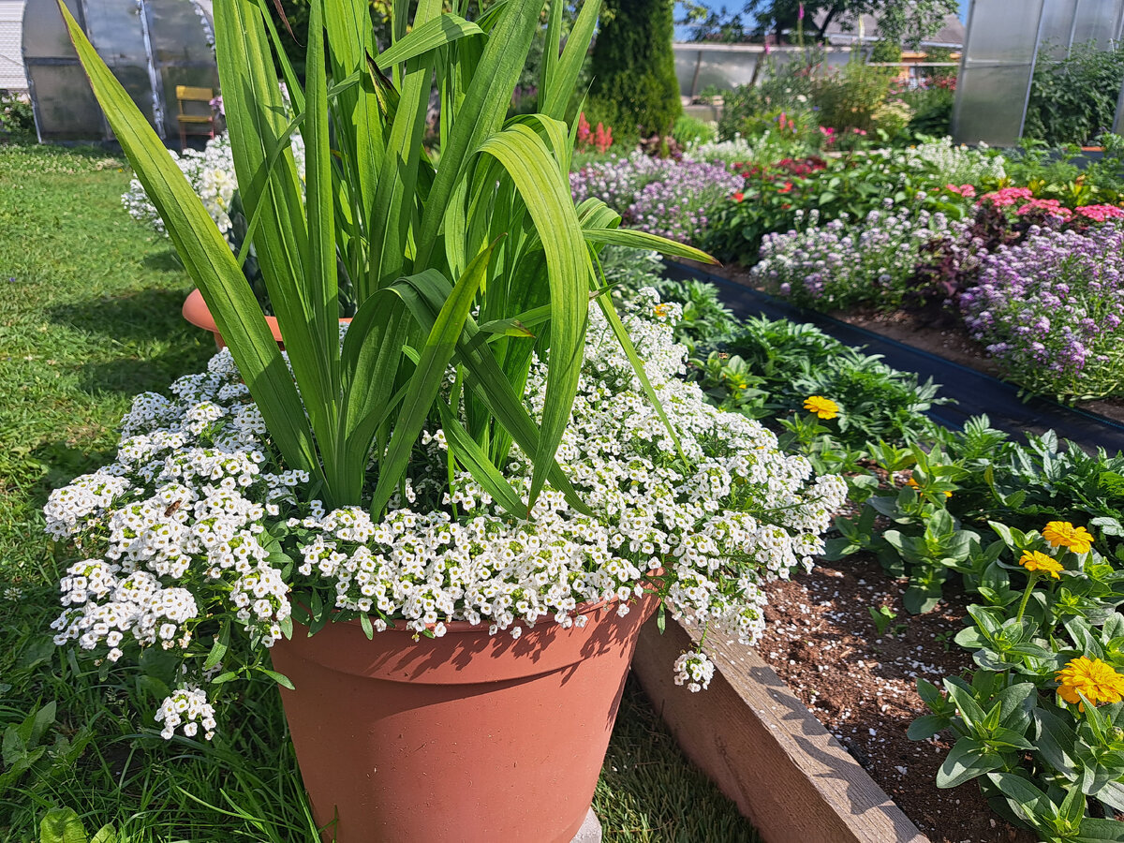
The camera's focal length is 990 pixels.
farther one between the pot rim @ column 518, row 622 and the purple flower cluster @ column 850, row 258	purple flower cluster
the alyssum flower cluster @ column 438, row 533 actual length (mm)	771
the green strap-like leaf @ column 558, row 272 distance from lens (mm)	780
the terracotta flower pot @ column 207, row 319 depth (from camera) (mm)	1710
